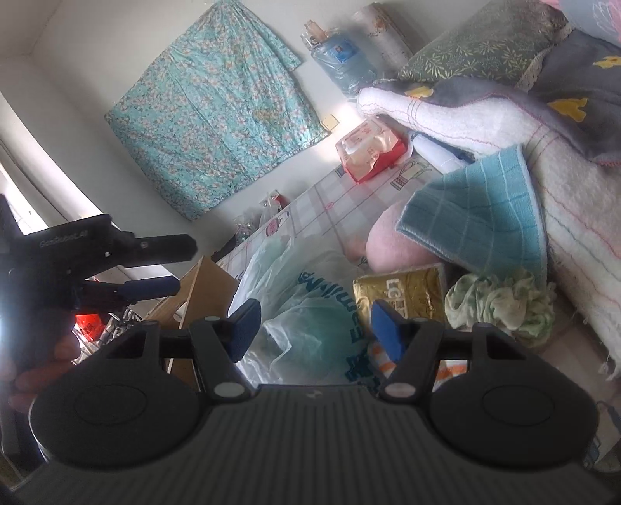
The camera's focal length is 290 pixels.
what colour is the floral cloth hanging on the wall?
It's light blue-teal.

Is the rounded pink plush cushion at pixel (392, 248) more distant from the camera than 6 in? True or false?
true

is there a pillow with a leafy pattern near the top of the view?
Yes, there's a dark green leafy pillow up there.

What's the depth of the ribbed teal checked towel at pixel (477, 213) in this frame, in inches? Leave out the unit.
10.0

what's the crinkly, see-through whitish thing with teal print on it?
a plastic bag

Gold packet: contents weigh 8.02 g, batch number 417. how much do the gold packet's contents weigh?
They weigh 8.02 g.

How far does the camera sit from the ruffled pale-green cloth at pixel (500, 303), in inches? Leave out the unit.
5.7

